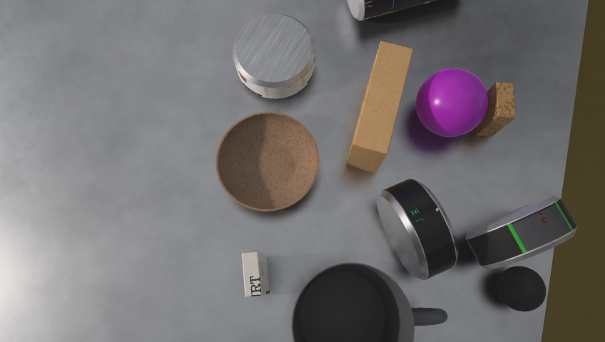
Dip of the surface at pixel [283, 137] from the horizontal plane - 25 degrees
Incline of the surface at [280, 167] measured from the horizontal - 0 degrees
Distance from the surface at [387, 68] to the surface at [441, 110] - 6.3 cm
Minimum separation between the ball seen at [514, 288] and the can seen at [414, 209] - 5.2 cm
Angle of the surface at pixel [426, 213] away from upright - 80 degrees
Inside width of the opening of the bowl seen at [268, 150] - 9.6 cm
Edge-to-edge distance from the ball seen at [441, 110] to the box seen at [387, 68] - 1.8 cm
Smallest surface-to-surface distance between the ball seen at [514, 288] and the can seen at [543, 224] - 0.9 cm
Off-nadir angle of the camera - 15 degrees
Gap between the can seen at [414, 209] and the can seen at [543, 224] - 2.2 cm
